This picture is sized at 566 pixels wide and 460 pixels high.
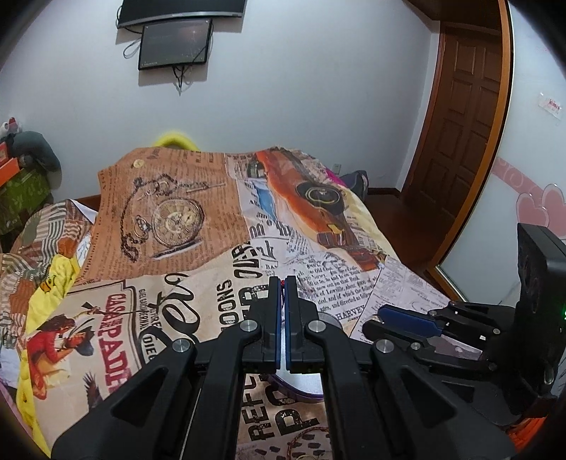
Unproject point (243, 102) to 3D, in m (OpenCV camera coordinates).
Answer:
(-0.244, -0.772, 1.160)

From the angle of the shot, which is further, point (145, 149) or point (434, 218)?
point (434, 218)

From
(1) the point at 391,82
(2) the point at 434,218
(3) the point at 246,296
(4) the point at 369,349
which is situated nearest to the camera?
(4) the point at 369,349

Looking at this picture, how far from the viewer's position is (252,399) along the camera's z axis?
16.0 cm

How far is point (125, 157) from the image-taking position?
50.7cm

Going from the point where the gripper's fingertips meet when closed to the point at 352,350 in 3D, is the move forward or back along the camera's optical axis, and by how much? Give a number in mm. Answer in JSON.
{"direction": "back", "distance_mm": 65}

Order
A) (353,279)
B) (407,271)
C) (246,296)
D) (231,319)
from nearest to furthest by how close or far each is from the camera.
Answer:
(231,319), (246,296), (353,279), (407,271)

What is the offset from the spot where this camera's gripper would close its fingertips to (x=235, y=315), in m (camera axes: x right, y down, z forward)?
(-0.057, 0.068, 0.109)

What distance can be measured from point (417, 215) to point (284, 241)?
6.282 ft

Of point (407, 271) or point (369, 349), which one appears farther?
point (407, 271)

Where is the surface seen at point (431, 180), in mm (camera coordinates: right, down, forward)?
(1364, -438, 1641)

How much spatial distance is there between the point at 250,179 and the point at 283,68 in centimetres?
94.0

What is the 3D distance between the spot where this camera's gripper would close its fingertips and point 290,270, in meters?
0.183

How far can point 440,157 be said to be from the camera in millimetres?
1497

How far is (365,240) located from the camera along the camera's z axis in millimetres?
568

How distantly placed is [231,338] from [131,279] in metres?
0.396

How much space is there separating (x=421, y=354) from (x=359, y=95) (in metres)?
1.728

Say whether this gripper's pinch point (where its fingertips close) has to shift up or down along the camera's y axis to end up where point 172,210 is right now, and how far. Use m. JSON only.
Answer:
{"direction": "up", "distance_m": 0.078}

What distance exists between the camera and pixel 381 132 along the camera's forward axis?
162.9 cm

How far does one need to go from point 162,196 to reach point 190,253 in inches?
7.01

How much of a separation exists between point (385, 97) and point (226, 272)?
1844mm

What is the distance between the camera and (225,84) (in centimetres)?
105.0

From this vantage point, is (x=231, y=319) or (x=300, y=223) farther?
(x=300, y=223)

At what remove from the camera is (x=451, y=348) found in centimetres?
20.7

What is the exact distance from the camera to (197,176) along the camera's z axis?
54.1 centimetres

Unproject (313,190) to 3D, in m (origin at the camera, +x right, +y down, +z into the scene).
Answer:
(0.093, -0.119, 0.673)

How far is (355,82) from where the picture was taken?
1.281m
